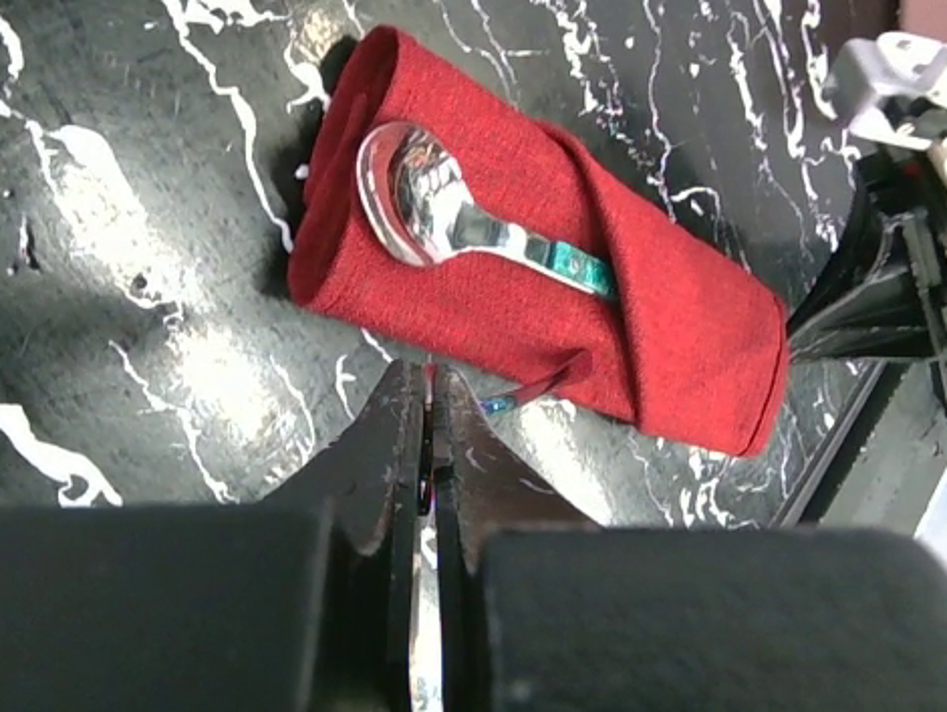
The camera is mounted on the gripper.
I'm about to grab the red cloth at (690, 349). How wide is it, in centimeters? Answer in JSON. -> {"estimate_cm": 8.7}
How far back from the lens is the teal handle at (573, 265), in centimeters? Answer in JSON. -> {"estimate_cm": 29.6}
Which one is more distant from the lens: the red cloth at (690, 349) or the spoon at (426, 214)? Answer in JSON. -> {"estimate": "red cloth"}
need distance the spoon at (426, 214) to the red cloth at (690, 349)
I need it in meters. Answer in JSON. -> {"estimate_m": 0.169}
